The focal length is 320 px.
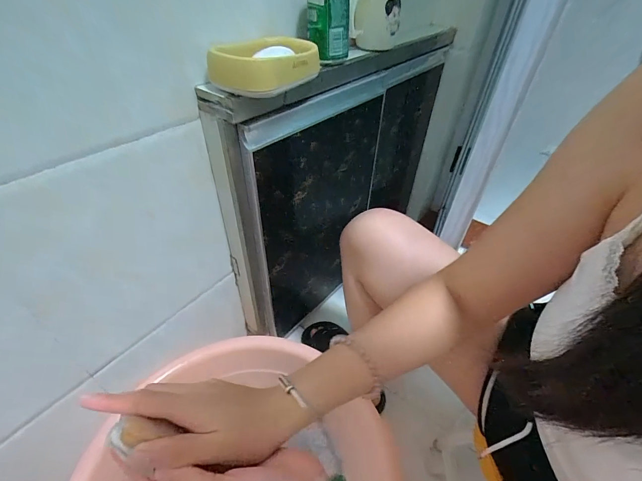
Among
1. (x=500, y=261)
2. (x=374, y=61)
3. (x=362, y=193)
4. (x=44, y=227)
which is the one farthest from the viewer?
(x=362, y=193)

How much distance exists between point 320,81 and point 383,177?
0.57 meters

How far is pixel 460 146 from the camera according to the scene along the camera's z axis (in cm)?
104.8

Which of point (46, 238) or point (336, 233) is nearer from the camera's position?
point (46, 238)

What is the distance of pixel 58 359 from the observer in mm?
416

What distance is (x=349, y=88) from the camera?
0.54 metres

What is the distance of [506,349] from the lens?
423 mm

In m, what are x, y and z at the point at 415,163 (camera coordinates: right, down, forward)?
(0.303, -0.246, 1.024)

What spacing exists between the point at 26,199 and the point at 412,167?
37.33 inches

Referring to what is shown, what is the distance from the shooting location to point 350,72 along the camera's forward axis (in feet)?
1.72

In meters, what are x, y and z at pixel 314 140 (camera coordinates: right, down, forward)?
(-0.011, -0.164, 0.525)

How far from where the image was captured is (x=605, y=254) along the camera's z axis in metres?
0.18

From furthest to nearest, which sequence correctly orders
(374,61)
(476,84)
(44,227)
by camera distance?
(476,84) → (374,61) → (44,227)

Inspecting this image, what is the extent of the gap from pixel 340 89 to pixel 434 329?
1.320 feet

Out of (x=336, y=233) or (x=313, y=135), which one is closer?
(x=313, y=135)

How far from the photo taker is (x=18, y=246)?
0.32 meters

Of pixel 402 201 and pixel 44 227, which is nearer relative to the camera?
pixel 44 227

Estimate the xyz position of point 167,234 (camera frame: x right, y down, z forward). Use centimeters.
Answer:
(-23.0, -0.9, 47.9)

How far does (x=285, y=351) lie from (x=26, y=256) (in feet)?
1.39

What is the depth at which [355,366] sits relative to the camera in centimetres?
29.3

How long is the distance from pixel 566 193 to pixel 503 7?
0.80 m

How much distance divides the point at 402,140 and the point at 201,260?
2.165 feet

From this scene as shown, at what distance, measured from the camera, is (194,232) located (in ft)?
1.72
